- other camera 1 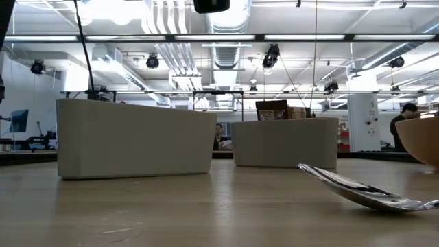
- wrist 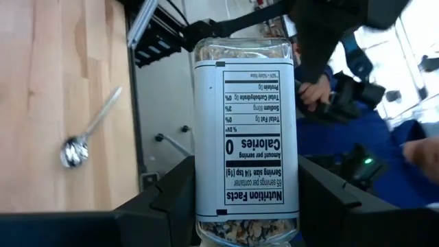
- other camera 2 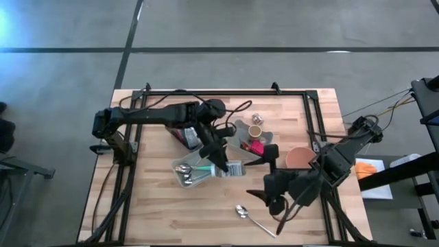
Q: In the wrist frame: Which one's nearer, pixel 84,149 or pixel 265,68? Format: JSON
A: {"estimate": "pixel 265,68"}
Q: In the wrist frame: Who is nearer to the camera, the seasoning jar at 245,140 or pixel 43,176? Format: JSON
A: {"estimate": "seasoning jar at 245,140"}
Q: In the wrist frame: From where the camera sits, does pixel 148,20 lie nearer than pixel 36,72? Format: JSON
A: {"estimate": false}
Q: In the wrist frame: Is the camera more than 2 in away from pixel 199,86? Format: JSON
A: {"estimate": true}
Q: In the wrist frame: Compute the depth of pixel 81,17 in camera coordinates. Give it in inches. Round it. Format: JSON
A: {"estimate_in": 17}
